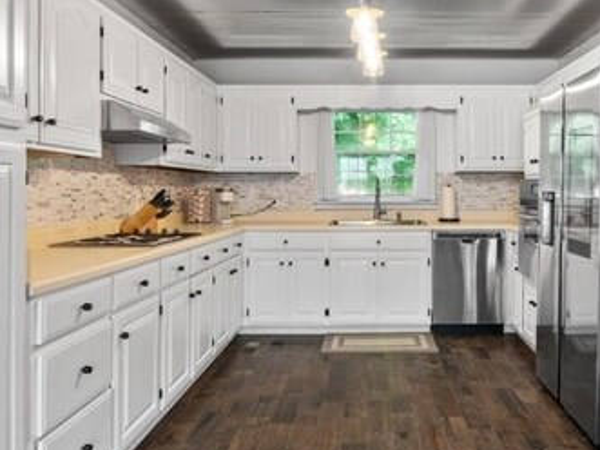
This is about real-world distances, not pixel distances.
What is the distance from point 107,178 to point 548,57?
12.8 feet

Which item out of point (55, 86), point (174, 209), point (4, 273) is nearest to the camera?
point (4, 273)

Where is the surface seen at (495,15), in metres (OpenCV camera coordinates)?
(1.39, -1.49, 4.25)

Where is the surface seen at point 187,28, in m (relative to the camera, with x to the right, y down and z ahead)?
(-0.85, -1.51, 4.86)

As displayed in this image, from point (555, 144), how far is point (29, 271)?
2654 mm

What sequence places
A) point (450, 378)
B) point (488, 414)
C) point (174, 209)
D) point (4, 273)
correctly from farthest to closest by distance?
point (174, 209) → point (450, 378) → point (488, 414) → point (4, 273)

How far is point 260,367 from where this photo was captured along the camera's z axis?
4.33 metres

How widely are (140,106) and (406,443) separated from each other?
239 centimetres

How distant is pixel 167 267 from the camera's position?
3.28 metres

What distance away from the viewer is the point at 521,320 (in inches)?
187

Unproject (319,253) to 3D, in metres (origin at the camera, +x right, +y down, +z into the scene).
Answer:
(0.18, 0.22, 5.12)

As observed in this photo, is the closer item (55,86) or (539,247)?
(55,86)

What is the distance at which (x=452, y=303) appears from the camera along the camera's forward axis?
16.6ft

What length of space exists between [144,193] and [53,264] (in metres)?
2.25

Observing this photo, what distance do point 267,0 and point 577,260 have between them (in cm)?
254

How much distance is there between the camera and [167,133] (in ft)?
12.2

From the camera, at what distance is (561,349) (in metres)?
3.27

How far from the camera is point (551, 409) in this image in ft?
11.0

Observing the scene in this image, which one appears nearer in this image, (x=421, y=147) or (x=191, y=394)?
(x=191, y=394)

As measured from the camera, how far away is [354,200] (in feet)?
19.3

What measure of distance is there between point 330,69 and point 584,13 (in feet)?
7.69

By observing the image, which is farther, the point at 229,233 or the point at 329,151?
the point at 329,151

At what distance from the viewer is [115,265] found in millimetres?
2591
